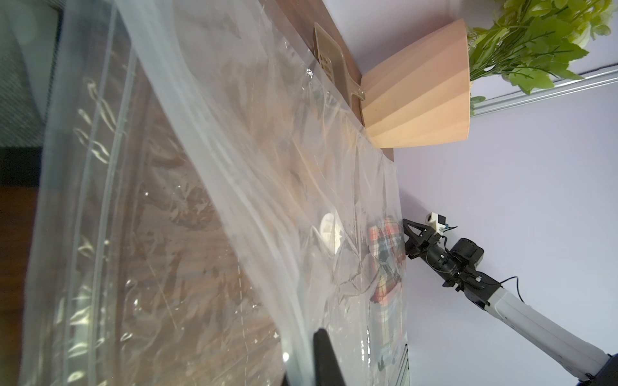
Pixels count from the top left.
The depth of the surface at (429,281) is 692 mm.
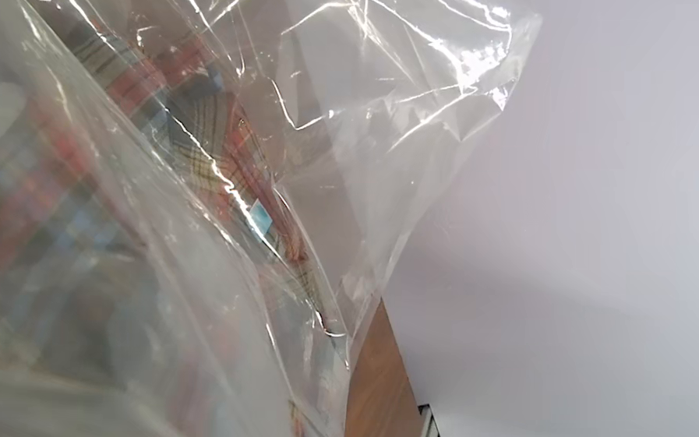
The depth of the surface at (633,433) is 691 mm.
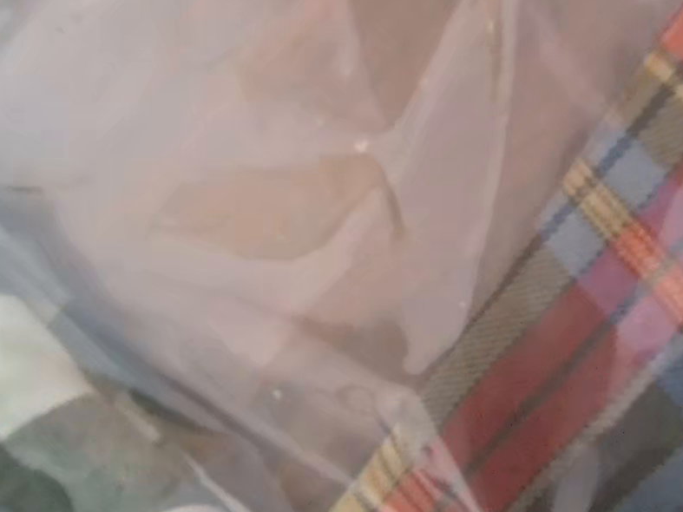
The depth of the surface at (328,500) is 124 mm.
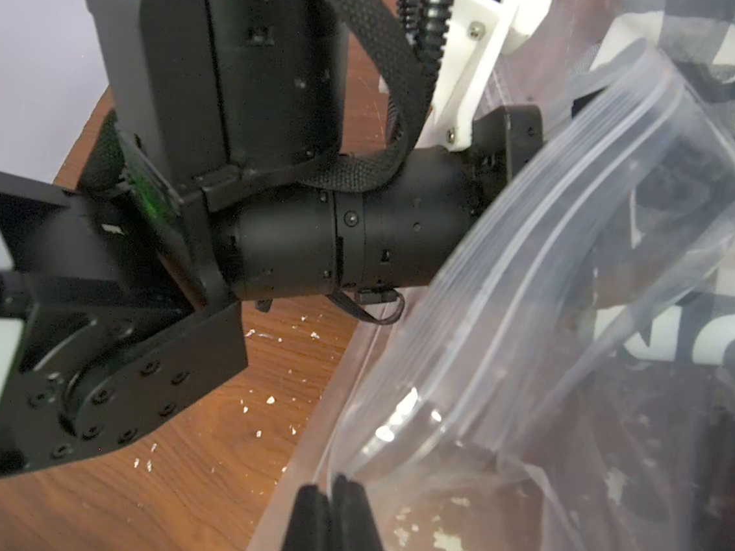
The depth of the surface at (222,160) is 114 mm.
